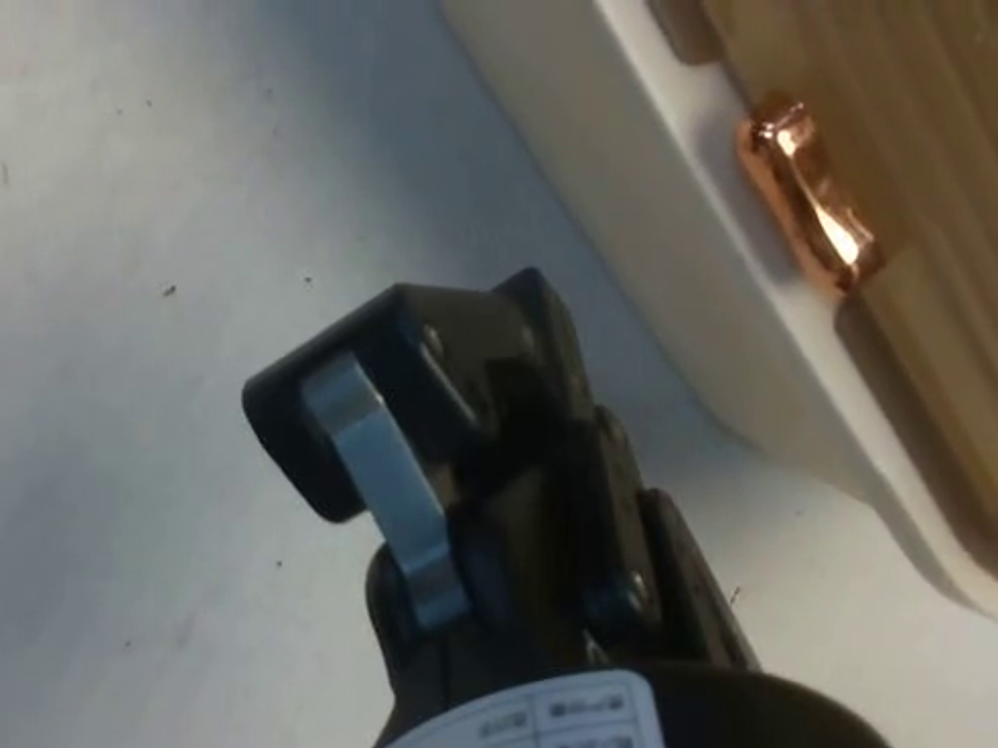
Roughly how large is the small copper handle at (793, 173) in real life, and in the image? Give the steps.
Actual size ≈ 4.3 cm
Opposite edges: (759, 107), (854, 288)
Apparent size = √((854 − 759)² + (288 − 107)²) = 204 px
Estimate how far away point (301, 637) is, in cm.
40.2
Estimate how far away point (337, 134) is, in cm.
35.6
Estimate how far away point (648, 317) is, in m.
0.393
